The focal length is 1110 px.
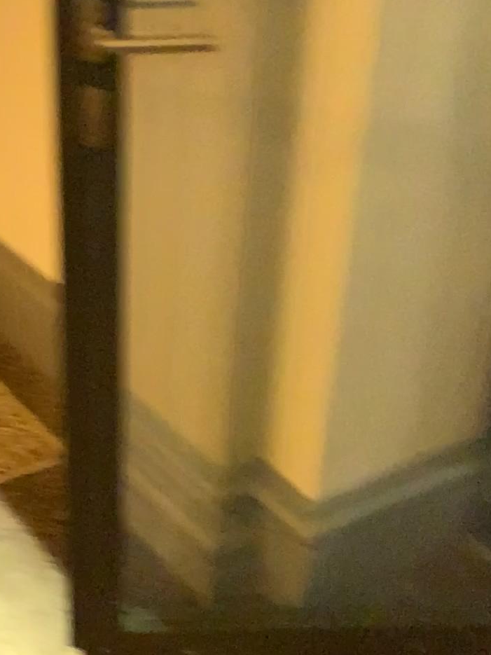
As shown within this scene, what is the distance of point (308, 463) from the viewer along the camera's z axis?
6.24 ft

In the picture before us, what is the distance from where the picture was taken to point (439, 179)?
5.88 ft

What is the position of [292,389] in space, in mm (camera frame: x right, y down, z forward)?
(79, 105, 1880)

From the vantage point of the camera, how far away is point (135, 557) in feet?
6.38

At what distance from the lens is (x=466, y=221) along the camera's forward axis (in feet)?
6.16

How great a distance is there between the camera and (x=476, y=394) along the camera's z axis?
6.89ft

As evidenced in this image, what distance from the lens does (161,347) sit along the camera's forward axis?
6.75ft

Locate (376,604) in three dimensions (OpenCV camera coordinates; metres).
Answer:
(0.22, 0.47, 1.88)

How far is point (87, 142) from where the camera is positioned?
139cm

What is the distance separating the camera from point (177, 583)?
191 cm

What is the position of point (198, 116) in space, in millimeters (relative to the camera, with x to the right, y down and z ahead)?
(-78, -339, 1820)

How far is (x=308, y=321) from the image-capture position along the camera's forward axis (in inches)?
71.1
